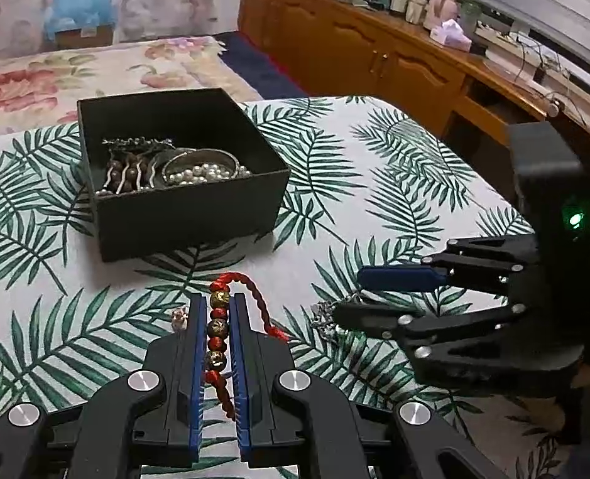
checking depth order, the point at (220, 121) or the point at (437, 44) nearer the camera? -> The point at (220, 121)
checking depth order, the point at (401, 173) or the point at (122, 358) nearer the camera? -> The point at (122, 358)
checking depth order, the point at (144, 289) or the point at (239, 21) nearer the camera? -> The point at (144, 289)
What's the length of the vector from the point at (307, 360) to the point at (220, 121)? A rough figure will do. -> 22 centimeters
what depth is the point at (307, 360) at
A rough figure will do. -> 22 centimeters
Say how far the point at (144, 289) is from the point at (122, 358). A rough figure will do. -> 5 centimeters
Estimate the true distance between the point at (239, 21) and the point at (437, 44). A rough figure will do. -> 139 centimeters
